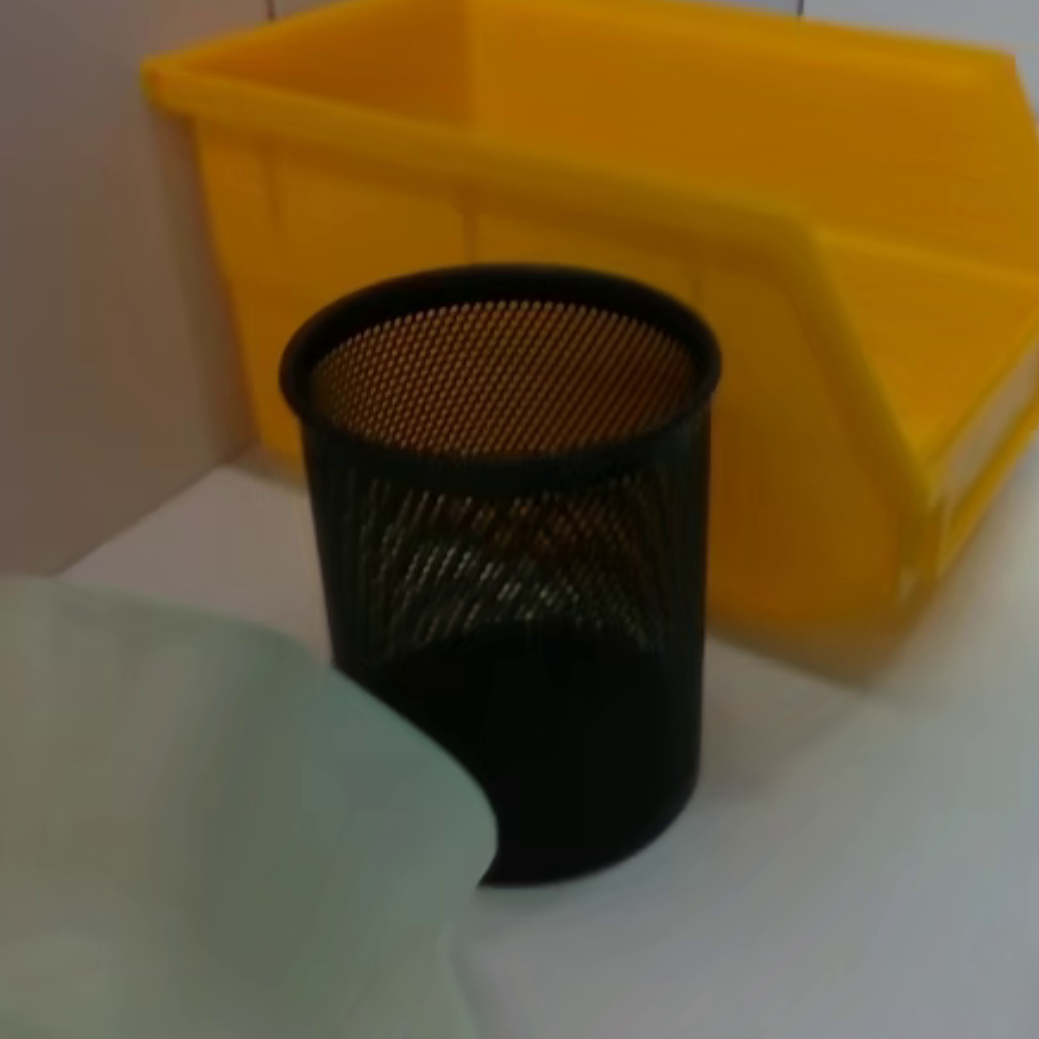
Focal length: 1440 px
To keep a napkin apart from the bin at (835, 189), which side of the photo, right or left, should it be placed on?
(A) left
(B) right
(A)
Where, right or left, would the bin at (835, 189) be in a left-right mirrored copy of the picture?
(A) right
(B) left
(B)
